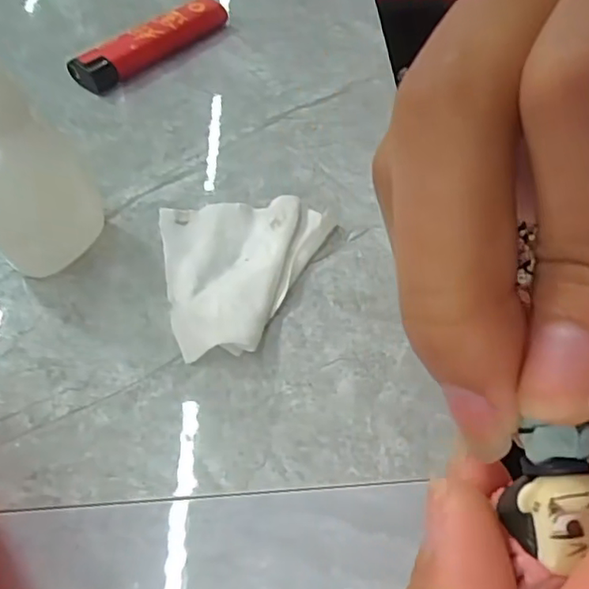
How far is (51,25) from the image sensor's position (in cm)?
29.1

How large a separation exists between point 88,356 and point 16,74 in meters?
0.157

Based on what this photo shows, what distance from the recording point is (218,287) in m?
0.186

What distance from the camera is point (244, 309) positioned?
17.8cm

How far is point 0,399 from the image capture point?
0.170 metres

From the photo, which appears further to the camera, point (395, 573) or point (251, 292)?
point (251, 292)

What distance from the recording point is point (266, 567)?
14.0cm

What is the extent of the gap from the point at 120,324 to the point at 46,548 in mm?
66

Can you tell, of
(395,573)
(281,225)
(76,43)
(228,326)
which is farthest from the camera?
(76,43)

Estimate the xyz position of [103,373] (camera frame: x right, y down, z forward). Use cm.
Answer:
(-5.5, 2.3, 17.4)

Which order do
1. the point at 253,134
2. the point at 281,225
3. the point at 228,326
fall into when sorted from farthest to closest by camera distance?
the point at 253,134 > the point at 281,225 > the point at 228,326

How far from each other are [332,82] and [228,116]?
51 millimetres

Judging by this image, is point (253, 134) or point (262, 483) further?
point (253, 134)

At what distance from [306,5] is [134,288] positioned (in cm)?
19.2

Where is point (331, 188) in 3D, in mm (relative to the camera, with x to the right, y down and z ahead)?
(14, -40, 221)

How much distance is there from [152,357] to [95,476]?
0.037 m

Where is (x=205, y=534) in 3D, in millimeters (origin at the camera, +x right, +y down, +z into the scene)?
(-22, 59, 145)

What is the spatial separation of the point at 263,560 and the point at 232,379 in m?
0.051

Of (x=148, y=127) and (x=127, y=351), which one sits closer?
(x=127, y=351)

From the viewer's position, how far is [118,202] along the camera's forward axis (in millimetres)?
218

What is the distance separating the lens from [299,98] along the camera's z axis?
0.255m

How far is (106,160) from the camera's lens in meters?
0.233

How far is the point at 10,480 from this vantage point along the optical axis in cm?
15.6
